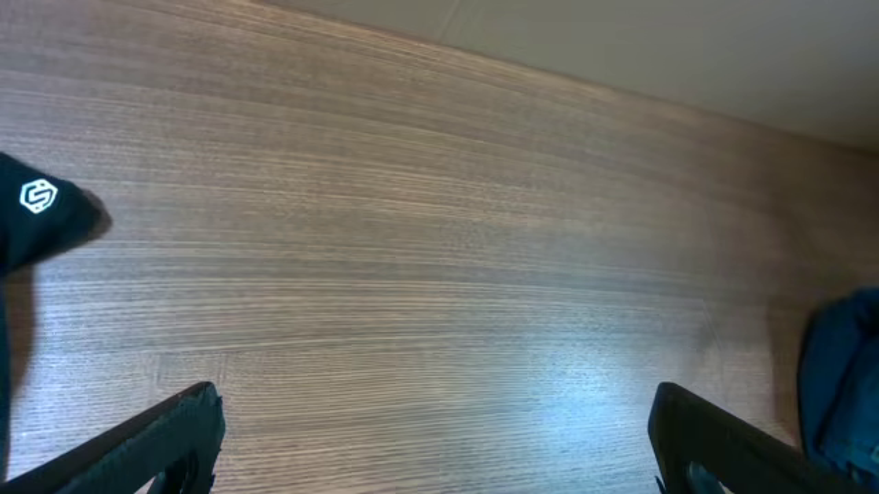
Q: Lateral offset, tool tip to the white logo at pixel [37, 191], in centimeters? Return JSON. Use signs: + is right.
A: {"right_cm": -23.0}
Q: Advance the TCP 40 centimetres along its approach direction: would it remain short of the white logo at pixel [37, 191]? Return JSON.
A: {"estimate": false}
